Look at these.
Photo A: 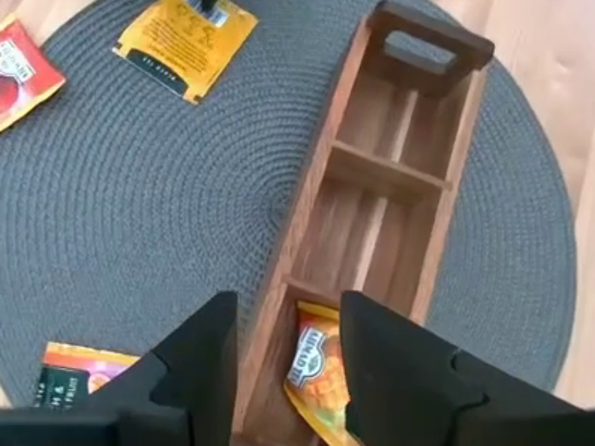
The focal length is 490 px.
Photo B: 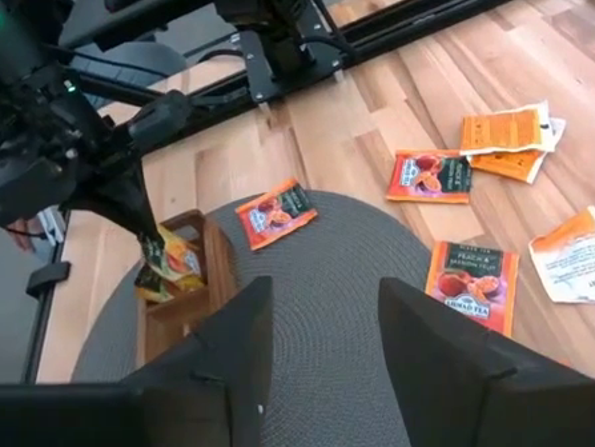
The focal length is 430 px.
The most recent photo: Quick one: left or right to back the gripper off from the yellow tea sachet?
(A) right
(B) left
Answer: (B) left
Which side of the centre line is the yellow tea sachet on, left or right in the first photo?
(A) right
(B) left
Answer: (B) left
